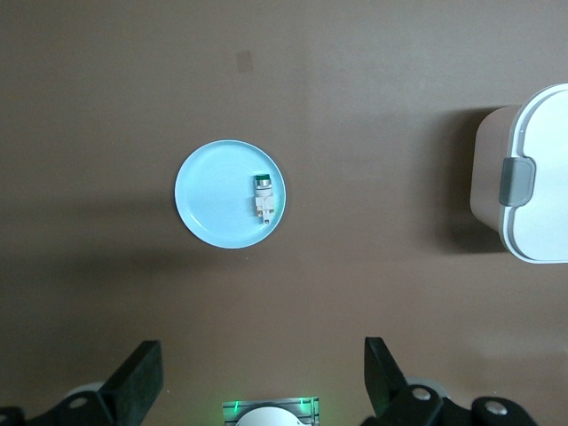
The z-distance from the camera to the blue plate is 58 centimetres.
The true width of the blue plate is 18 centimetres.
